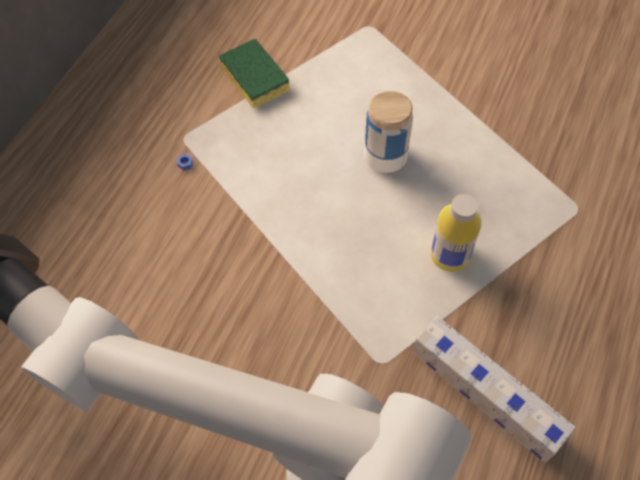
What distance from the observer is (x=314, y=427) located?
0.592 m

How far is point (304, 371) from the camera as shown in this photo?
881mm

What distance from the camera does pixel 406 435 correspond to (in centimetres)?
56.5

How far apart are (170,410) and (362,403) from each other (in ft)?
0.551

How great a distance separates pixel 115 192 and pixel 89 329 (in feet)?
1.205

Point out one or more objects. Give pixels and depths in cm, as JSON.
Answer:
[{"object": "box", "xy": [493, 390], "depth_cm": 81.9}, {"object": "sponge", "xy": [254, 73], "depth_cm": 107.7}]

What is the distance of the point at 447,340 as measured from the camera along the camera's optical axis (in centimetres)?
84.9

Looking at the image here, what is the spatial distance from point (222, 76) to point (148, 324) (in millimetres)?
409

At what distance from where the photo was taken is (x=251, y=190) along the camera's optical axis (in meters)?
1.007

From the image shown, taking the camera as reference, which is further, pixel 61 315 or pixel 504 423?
pixel 504 423

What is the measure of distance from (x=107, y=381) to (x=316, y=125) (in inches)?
20.76

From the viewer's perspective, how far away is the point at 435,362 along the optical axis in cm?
85.7

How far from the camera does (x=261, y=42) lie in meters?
1.143

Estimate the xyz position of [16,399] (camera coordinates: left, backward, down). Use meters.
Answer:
(0.359, -0.869, 0.189)

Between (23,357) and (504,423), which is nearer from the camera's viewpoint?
(504,423)

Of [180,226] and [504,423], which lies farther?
[180,226]

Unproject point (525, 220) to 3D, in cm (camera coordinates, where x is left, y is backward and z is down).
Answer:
(-27.3, -97.7, -2.6)

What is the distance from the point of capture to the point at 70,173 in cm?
102.7
